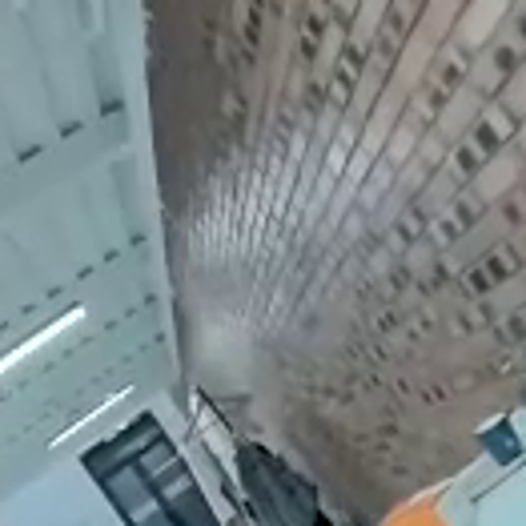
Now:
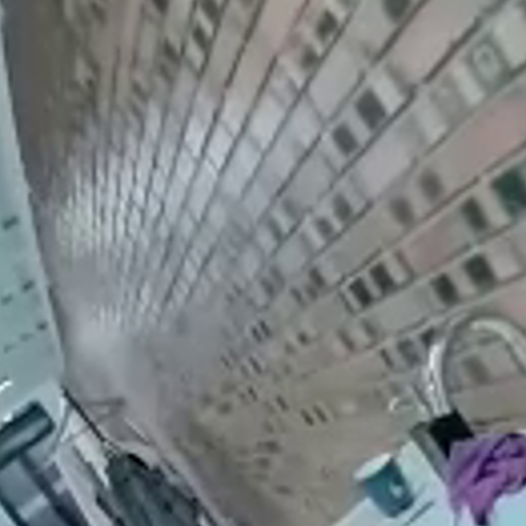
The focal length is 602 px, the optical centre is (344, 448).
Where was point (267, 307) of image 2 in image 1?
[394, 299]
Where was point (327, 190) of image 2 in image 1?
[451, 199]
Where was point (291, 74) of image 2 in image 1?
[422, 110]
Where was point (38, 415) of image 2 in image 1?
[149, 424]
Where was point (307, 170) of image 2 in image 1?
[434, 184]
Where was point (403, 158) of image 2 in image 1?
[512, 173]
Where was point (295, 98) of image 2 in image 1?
[425, 128]
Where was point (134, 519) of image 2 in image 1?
[261, 504]
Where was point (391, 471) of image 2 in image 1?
[504, 427]
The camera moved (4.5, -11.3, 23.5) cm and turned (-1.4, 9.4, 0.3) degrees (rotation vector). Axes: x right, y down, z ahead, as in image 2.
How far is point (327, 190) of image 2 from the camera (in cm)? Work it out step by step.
Same point in image 1: (451, 199)
Lens distortion: too large to triangulate
Estimated depth ~ 86.7 cm
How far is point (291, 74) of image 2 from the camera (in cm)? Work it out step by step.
Same point in image 1: (422, 110)
Lens distortion: too large to triangulate
Estimated depth ~ 75.2 cm
